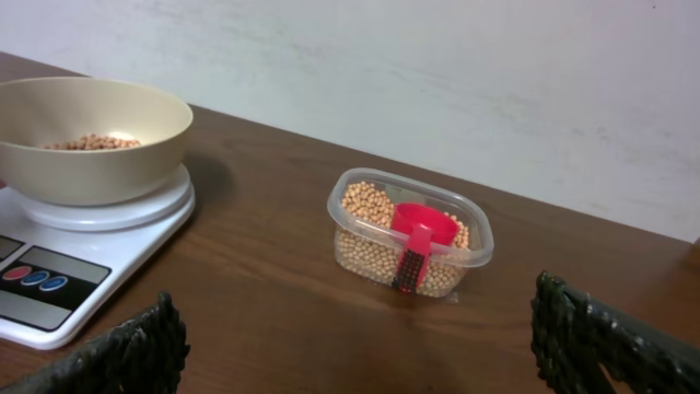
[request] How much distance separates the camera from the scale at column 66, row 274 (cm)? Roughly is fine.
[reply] roughly 26cm
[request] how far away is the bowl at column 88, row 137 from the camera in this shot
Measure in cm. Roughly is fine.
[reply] roughly 37cm
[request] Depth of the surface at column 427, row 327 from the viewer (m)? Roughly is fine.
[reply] roughly 0.32m
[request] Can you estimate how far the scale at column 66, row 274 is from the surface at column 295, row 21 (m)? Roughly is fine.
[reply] roughly 0.44m
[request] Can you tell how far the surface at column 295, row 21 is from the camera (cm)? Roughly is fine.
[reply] roughly 53cm
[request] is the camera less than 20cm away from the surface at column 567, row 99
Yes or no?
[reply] no
